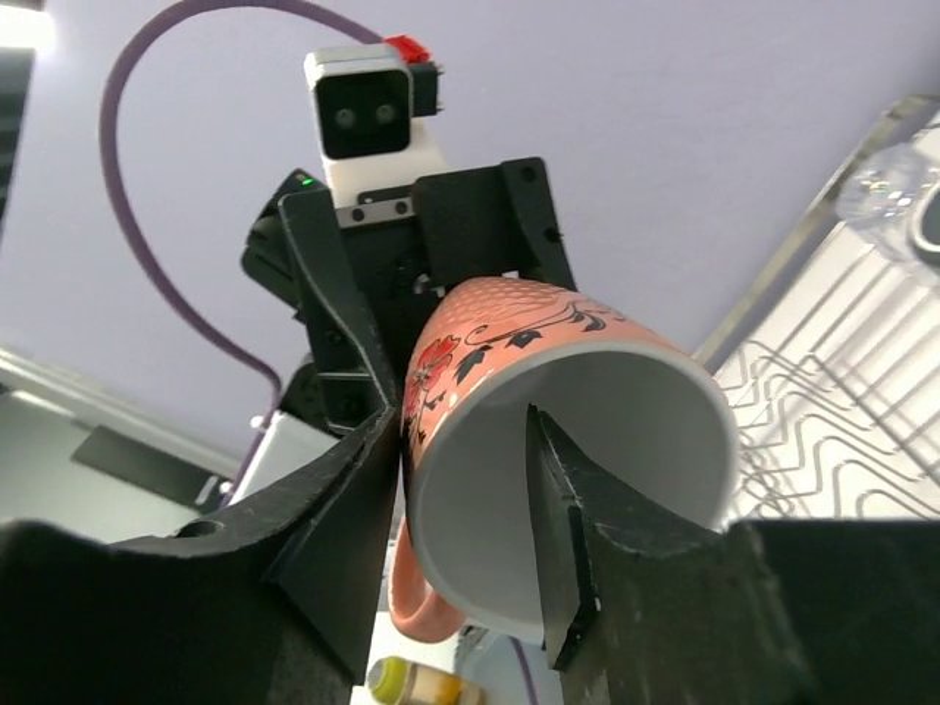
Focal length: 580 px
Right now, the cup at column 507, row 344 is 3.5 centimeters from the gripper tips.
